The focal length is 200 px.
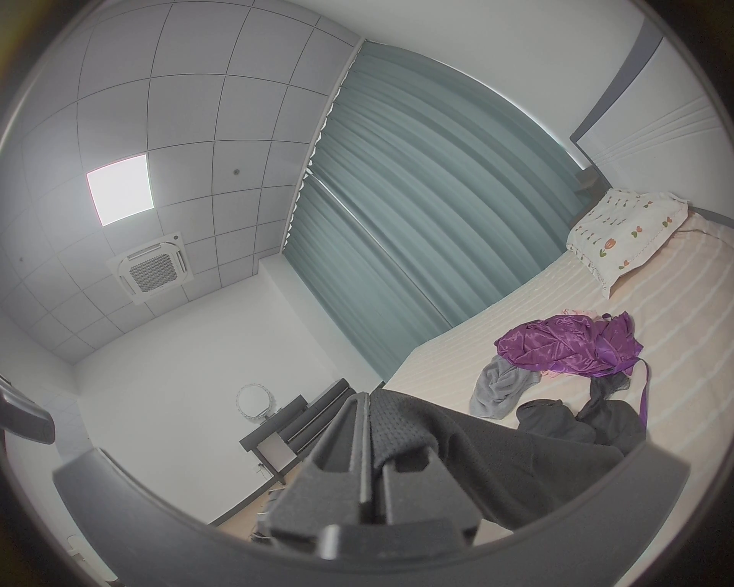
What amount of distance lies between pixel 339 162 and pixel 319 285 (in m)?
1.803

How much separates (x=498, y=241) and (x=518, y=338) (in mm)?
1153

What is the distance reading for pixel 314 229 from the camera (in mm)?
2634

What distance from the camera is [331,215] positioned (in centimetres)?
232.8

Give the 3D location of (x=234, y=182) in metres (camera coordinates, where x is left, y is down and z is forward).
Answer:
(1.438, -1.217, 1.736)

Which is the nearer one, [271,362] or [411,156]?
[411,156]

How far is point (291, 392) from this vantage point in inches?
104.43

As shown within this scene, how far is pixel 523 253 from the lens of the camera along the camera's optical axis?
1.249 m

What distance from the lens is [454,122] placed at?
3.760ft

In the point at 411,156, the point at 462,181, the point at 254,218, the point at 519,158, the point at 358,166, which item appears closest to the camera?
the point at 519,158

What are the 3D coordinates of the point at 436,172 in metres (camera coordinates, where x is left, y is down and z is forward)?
(-0.570, -0.998, 1.416)

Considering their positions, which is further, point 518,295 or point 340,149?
point 340,149

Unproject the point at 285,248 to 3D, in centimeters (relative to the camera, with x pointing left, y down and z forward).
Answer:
(144.1, -81.6, 333.0)

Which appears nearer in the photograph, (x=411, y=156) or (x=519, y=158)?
(x=519, y=158)

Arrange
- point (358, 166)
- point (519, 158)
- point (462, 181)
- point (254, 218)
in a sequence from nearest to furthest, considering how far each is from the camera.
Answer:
1. point (519, 158)
2. point (462, 181)
3. point (358, 166)
4. point (254, 218)

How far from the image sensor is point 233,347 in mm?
2597

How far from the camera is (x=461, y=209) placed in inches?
56.03

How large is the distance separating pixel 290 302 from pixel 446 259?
2394 millimetres

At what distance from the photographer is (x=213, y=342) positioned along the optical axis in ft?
8.188

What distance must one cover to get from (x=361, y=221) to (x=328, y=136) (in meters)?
1.080

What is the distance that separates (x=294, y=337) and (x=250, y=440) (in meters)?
1.649

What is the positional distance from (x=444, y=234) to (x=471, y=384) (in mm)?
1279

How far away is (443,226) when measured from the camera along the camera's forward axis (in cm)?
157.2
